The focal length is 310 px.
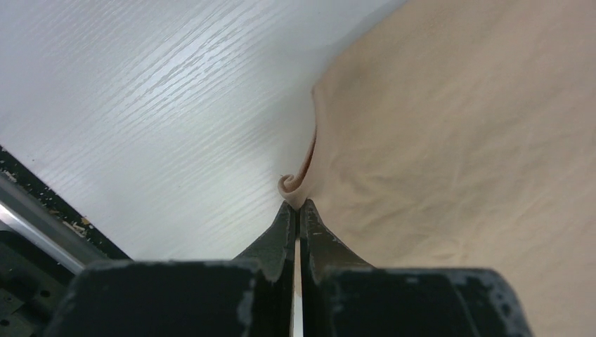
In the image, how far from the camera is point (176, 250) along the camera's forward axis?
0.214 m

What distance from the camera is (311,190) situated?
0.650ft

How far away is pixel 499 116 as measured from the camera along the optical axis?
19.8cm

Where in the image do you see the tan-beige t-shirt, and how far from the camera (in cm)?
(450, 126), 19.5 cm

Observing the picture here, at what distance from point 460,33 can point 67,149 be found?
243 mm

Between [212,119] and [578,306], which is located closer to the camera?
[212,119]

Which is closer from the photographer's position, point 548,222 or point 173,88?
point 173,88

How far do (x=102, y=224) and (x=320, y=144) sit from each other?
0.153m

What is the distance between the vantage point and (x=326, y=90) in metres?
0.182

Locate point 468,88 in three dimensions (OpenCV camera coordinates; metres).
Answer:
(0.103, -0.051, 0.189)

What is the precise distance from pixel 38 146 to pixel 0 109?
0.084ft

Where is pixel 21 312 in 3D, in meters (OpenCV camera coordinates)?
(-0.196, 0.099, 0.211)

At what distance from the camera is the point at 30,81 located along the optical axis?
0.166 m

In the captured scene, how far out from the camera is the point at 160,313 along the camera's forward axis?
0.030 meters

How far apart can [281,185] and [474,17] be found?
152 mm

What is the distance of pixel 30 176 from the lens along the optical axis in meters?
0.185

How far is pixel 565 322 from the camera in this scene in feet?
0.924

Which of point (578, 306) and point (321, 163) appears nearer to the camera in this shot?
point (321, 163)
